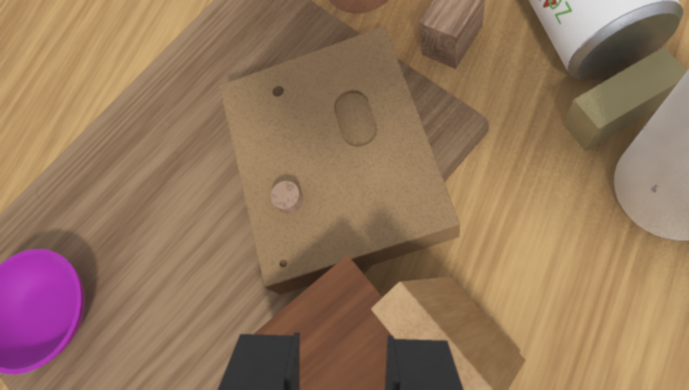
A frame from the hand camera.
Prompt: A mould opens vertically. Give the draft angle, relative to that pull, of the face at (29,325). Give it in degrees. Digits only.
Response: 90

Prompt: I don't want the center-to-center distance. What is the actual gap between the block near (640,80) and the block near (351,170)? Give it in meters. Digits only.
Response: 0.086

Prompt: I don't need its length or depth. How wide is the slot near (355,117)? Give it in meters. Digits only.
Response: 0.022

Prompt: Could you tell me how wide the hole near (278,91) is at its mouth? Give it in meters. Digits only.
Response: 0.008

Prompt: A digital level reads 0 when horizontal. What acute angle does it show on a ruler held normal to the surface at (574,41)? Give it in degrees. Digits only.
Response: 23

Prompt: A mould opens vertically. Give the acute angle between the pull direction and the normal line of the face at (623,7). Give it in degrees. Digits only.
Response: 13

